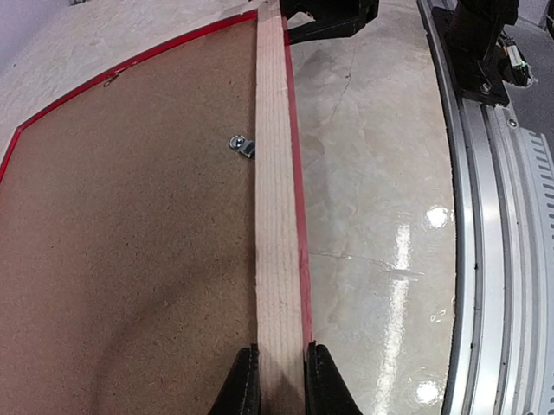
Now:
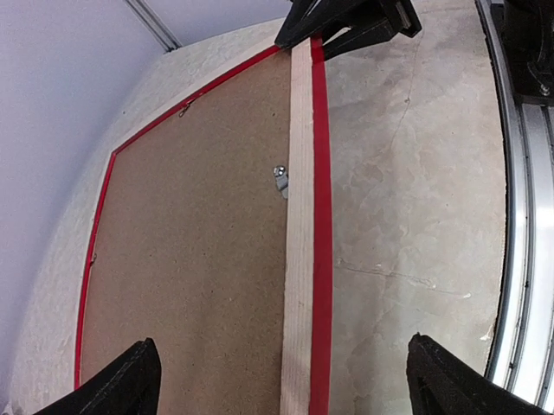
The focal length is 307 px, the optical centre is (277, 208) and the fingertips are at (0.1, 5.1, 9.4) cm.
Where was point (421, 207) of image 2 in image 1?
[369, 185]
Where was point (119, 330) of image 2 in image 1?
[10, 343]
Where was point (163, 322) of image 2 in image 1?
[68, 336]
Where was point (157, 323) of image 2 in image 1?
[61, 337]
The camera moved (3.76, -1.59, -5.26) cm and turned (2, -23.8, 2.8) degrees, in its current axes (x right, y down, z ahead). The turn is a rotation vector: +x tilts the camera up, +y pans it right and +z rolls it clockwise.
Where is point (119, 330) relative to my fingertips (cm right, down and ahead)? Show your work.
In image 1: (10, 343)
Lens distortion: too large to triangulate
Estimated depth ≈ 23.7 cm
Right of the camera ≈ -14.4 cm
Down from the camera ≈ 11.1 cm
Offset = (right, down, depth) − fingertips = (-14.4, 11.1, 23.7) − (0.1, 5.1, 9.4) = (-14.5, 6.0, 14.3) cm
Would the fingertips close on that exact spot? no
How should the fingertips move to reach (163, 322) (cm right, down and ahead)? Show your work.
In image 1: (68, 336)
Lens distortion: too large to triangulate
Estimated depth ≈ 20.0 cm
Right of the camera ≈ -8.3 cm
Down from the camera ≈ 8.3 cm
Offset = (right, down, depth) − fingertips = (-8.3, 8.3, 20.0) − (0.1, 5.1, 9.4) = (-8.4, 3.2, 10.6) cm
Would the fingertips close on that exact spot? no
